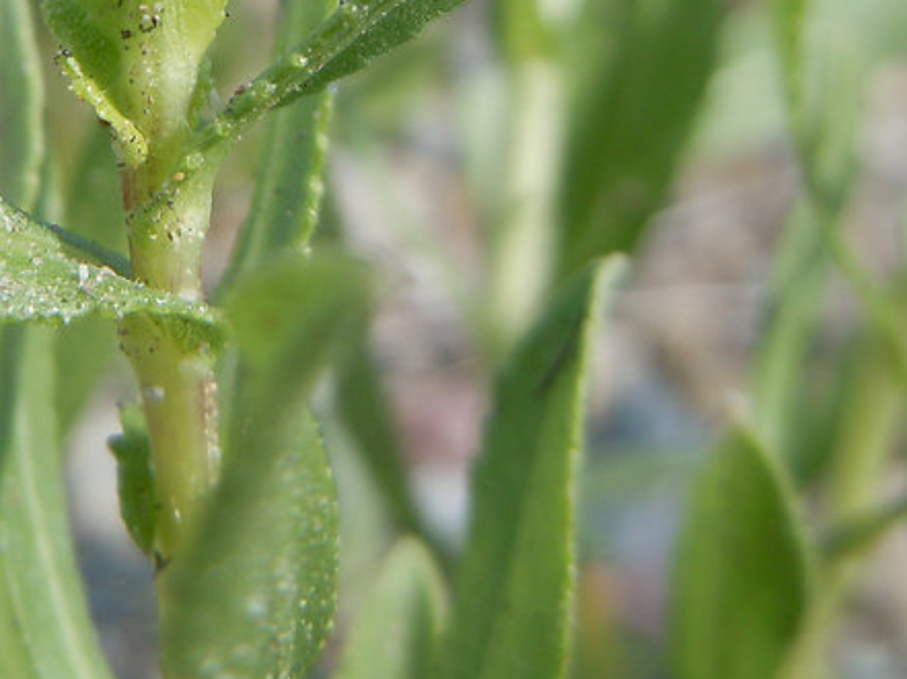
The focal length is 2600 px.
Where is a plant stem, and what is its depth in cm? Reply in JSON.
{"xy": [167, 356], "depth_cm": 9.4}
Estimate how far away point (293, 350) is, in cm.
8.1
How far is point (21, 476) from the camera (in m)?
0.110
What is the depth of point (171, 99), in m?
0.093
